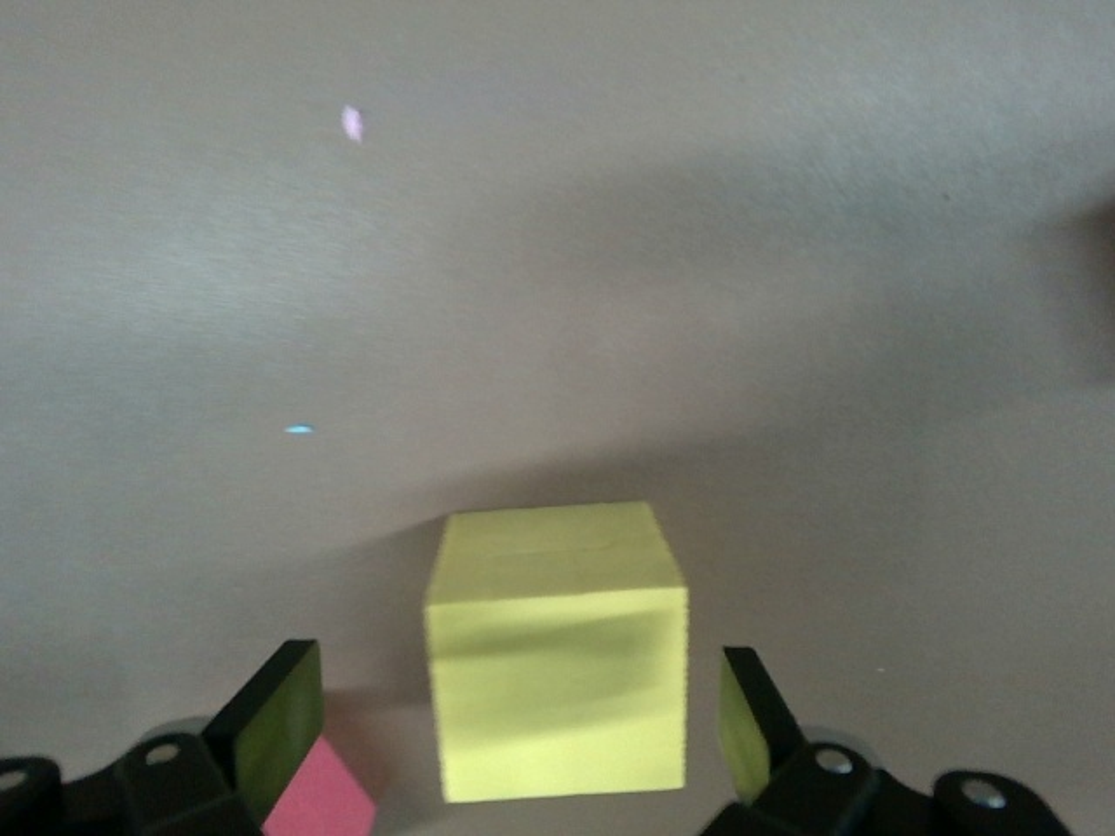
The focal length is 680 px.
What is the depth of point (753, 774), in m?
0.121
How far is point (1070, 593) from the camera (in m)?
0.236
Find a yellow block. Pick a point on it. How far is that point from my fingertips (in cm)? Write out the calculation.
Where the fingertips would meet: at (520, 680), depth ~ 16.4 cm
Yellow block: at (553, 650), depth ~ 16.7 cm
Ahead = object depth - fingertip depth = 16.7 - 16.4 = 0.3 cm
Right of the fingertips ~ 0.8 cm
Down from the fingertips ~ -0.7 cm
Total distance = sqrt(ahead**2 + right**2 + down**2) = sqrt(0.3**2 + 0.8**2 + (-0.7)**2) = 1.1 cm
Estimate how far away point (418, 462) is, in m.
0.215
